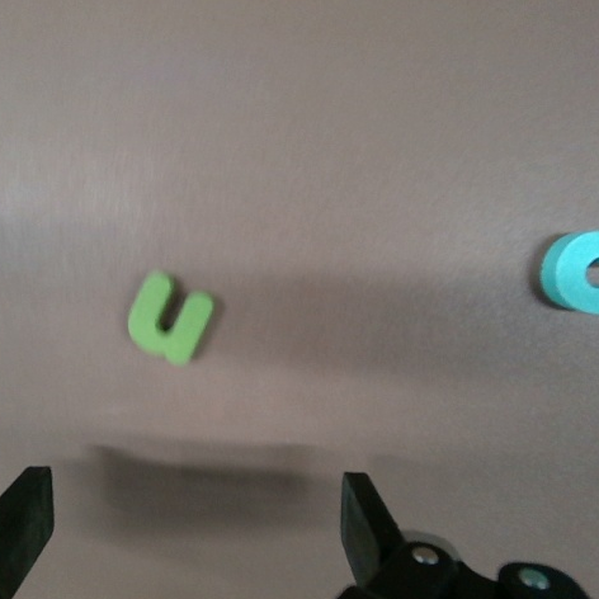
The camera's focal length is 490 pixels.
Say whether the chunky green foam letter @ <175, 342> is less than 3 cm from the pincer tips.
No.
